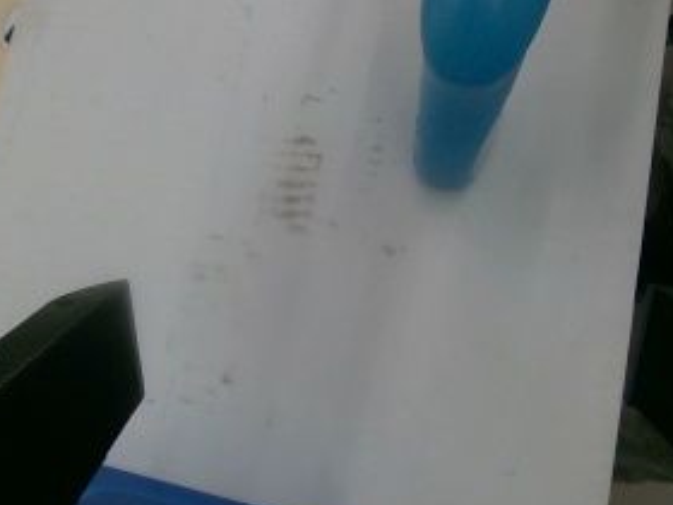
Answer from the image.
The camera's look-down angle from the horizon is 76°.
